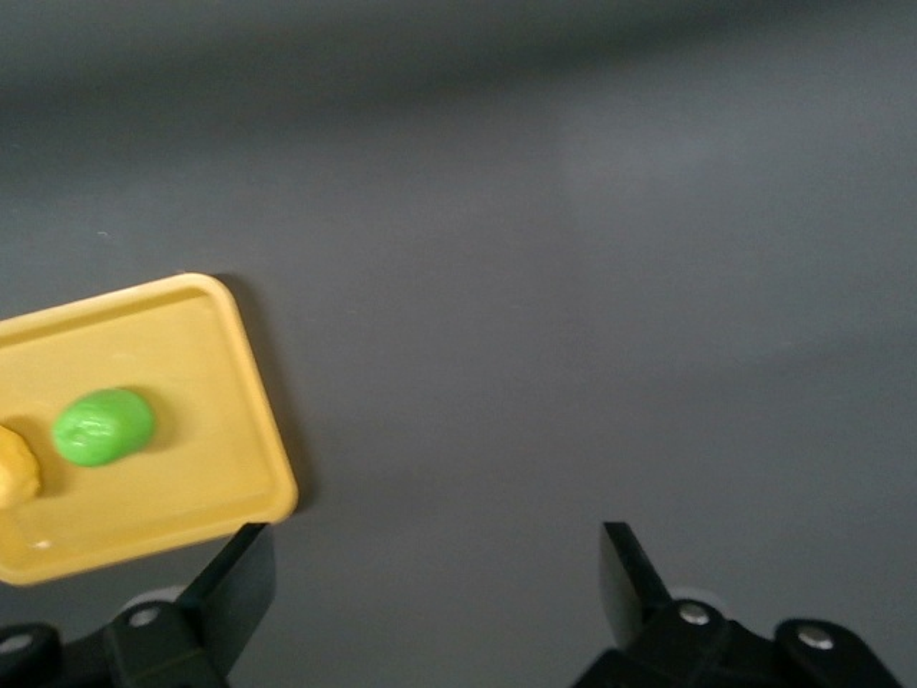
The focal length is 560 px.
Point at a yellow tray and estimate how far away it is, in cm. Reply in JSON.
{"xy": [166, 340], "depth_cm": 55.2}
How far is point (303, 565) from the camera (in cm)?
60.4
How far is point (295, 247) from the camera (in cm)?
54.2
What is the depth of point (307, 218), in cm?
53.8
